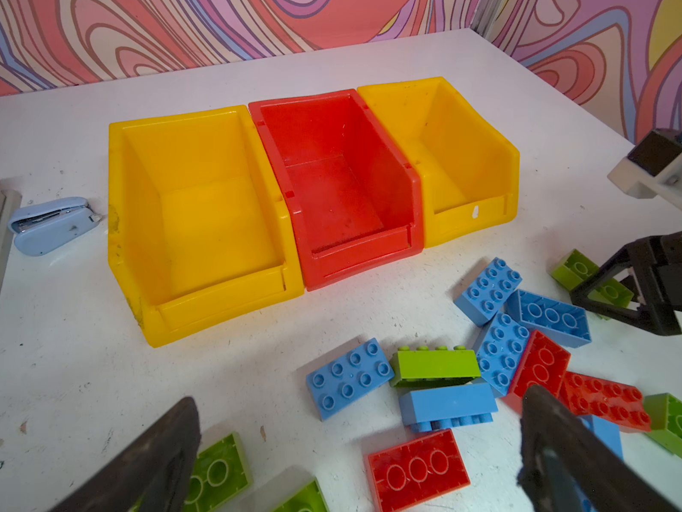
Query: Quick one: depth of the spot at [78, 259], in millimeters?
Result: Close to 267 mm.
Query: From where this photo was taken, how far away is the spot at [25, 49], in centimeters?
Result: Depth: 37 cm.
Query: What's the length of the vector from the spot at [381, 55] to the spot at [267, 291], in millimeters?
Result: Around 509 mm.
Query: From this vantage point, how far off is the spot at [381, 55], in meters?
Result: Depth: 0.54 m.
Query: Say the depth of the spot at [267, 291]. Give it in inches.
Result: 9 in from the camera.
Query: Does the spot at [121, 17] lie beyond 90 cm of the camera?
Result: No
